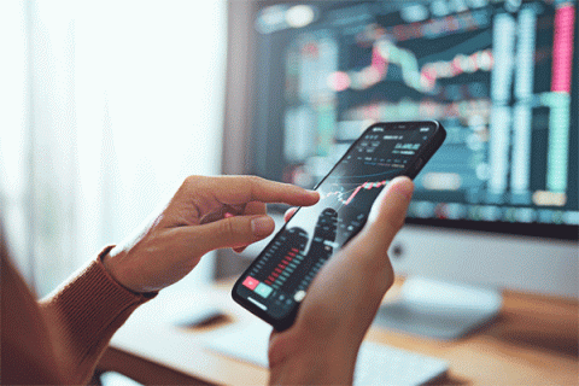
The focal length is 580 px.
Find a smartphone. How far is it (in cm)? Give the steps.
Location: (333, 217)
Opposite edges: (249, 309), (425, 121)
Span in pixels = √((425 − 249)² + (309 − 121)²) = 258 px
Real span ≈ 13.5 cm
Distance from the camera = focal length × real span ÷ span in pixels = 580 × 13.5 ÷ 258 = 30.3 cm
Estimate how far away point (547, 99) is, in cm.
39.3
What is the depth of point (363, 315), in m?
0.240
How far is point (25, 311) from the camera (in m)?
0.191
